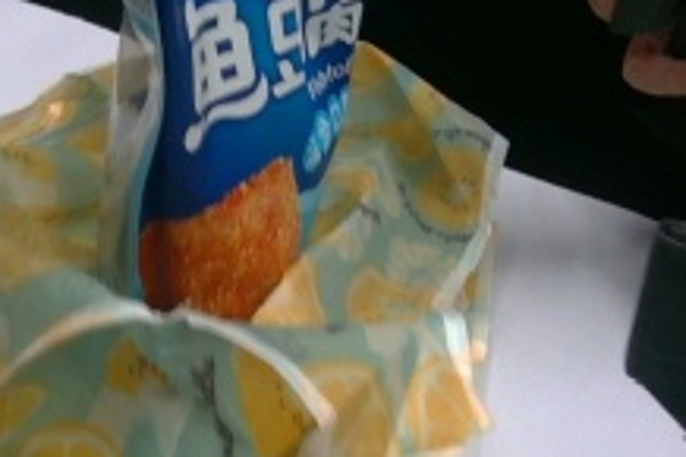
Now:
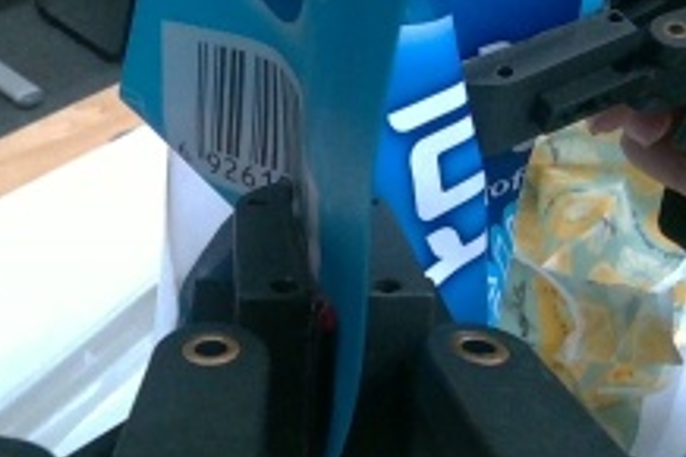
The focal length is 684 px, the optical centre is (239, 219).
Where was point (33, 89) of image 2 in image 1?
out of view
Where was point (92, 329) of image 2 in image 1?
out of view
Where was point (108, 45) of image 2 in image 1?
out of view
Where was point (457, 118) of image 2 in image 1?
moved
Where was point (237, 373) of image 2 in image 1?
on the gripper
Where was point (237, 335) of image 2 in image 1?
on the gripper
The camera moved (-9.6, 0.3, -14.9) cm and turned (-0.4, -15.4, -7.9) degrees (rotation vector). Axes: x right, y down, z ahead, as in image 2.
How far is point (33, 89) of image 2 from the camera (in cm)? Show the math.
Match in image 1: out of view, so can't triangulate
Depth ≈ 161.2 cm
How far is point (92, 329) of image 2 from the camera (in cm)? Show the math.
Match in image 1: out of view, so can't triangulate
Depth ≈ 33.9 cm
